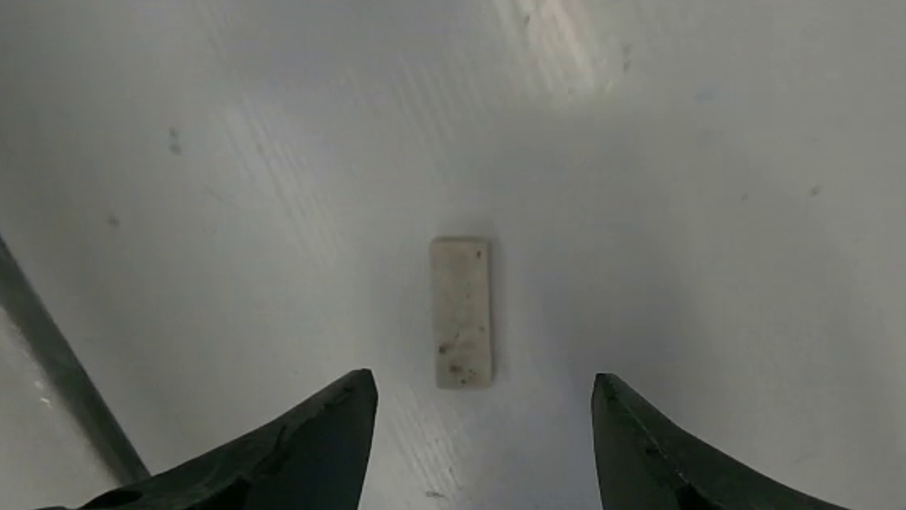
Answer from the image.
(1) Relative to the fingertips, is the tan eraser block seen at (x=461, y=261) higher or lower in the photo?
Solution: Higher
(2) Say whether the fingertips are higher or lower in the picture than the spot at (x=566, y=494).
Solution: Higher
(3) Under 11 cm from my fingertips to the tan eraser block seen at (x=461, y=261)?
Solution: Yes
